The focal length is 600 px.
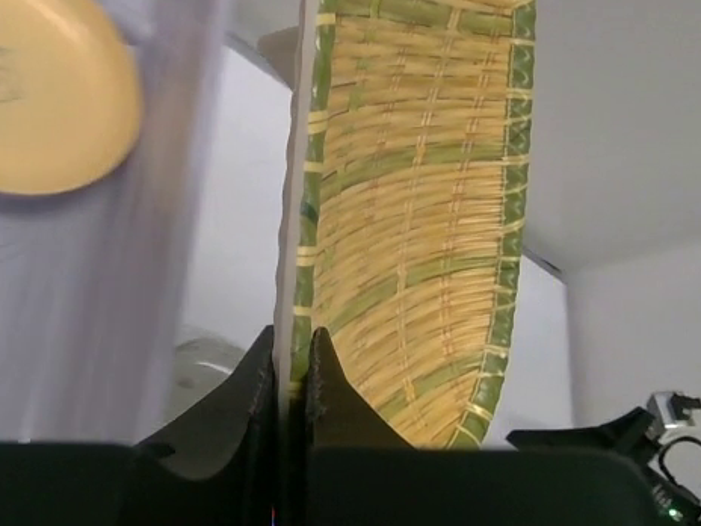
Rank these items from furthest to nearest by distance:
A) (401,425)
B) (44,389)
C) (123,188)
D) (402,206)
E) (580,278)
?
(580,278) → (123,188) → (44,389) → (401,425) → (402,206)

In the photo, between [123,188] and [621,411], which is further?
[621,411]

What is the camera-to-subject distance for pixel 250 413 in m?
0.089

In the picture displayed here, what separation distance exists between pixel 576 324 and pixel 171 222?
798mm

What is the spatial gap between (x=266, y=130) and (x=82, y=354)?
0.306 m

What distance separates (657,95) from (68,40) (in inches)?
22.46

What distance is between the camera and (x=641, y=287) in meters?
0.944

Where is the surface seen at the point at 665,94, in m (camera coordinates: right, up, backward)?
(0.328, 0.176, -0.632)

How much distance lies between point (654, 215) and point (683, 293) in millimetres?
141

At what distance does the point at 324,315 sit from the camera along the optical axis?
0.555 feet

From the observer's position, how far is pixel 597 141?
2.341 ft

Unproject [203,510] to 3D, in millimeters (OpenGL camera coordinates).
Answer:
(-12, -20, -46)

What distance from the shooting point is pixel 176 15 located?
1.591ft

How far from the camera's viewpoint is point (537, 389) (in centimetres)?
86.2

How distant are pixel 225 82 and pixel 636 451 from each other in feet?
1.680

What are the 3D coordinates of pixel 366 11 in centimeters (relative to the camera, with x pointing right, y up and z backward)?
(0.4, 6.5, -15.4)

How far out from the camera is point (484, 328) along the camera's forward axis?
0.245 m

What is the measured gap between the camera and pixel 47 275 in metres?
0.406

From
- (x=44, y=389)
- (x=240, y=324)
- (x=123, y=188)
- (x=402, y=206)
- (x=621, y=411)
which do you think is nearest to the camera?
(x=402, y=206)

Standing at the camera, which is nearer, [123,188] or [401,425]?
[401,425]

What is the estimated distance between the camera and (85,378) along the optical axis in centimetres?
37.9

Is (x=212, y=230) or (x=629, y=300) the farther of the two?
(x=629, y=300)
